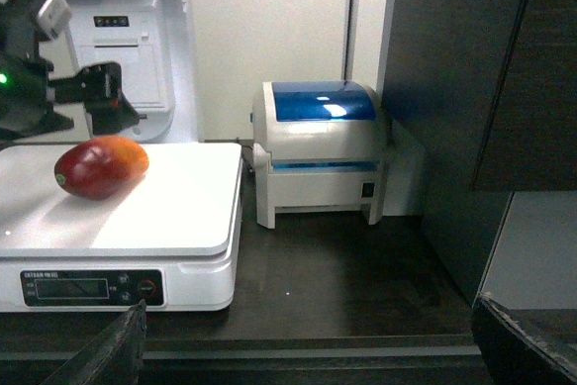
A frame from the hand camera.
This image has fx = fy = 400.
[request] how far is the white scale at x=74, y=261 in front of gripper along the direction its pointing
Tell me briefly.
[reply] 8.5 inches along the approach axis.
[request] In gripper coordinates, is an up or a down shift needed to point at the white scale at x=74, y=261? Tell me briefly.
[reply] It's down in the gripper's frame.
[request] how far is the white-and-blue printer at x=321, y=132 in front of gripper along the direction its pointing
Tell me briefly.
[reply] 16.0 inches along the approach axis.
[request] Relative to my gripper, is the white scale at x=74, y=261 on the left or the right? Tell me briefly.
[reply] Left, that's it.
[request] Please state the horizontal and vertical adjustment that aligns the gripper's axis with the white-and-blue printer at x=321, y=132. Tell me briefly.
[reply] It's 2.0 inches right and 3.0 inches down.
